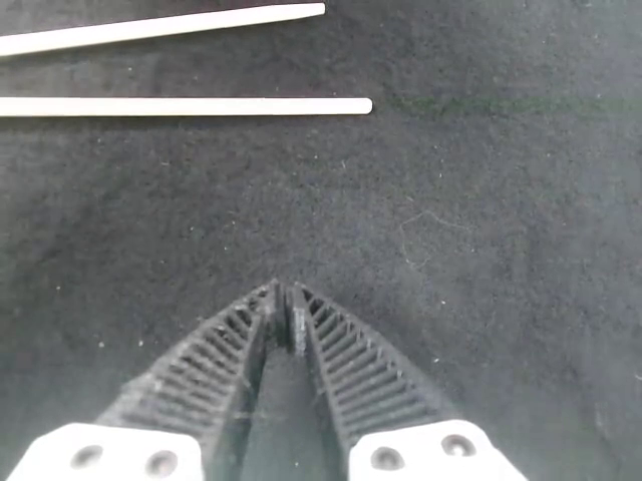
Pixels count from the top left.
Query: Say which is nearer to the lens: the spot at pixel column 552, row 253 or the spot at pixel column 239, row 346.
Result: the spot at pixel column 239, row 346
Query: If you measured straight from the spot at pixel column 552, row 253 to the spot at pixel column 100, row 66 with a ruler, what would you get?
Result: 7.3 in
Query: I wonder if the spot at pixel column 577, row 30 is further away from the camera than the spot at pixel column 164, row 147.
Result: yes
